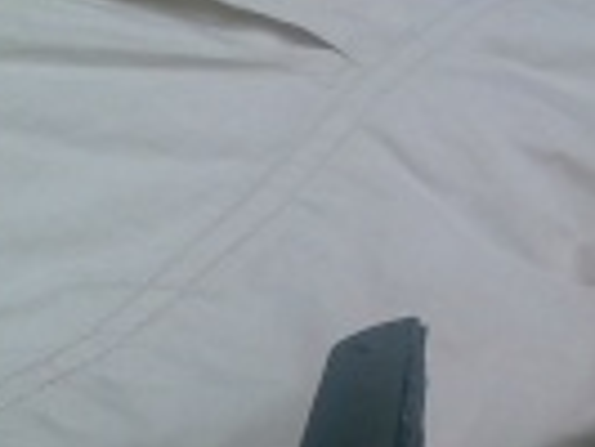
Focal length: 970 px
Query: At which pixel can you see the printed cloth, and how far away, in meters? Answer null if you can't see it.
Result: null
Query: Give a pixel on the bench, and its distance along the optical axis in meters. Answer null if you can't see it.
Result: null
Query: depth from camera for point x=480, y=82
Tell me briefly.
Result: Looks like 0.216 m.
